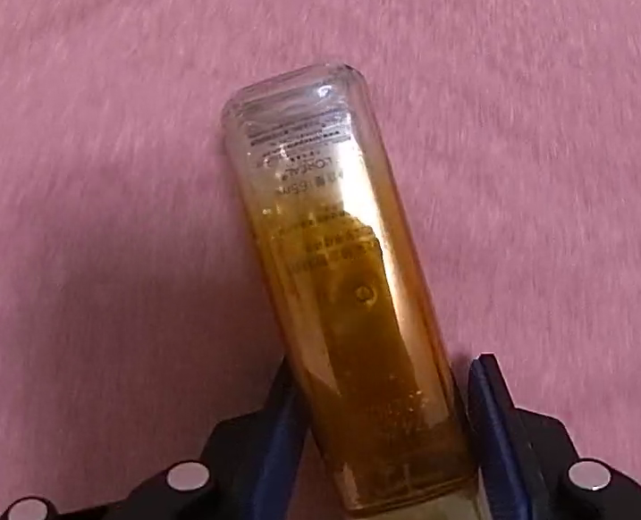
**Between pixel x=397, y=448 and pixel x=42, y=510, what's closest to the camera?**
Pixel x=42, y=510.

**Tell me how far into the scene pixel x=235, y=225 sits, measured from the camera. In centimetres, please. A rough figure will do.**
12 cm.

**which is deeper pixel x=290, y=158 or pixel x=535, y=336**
Pixel x=535, y=336.

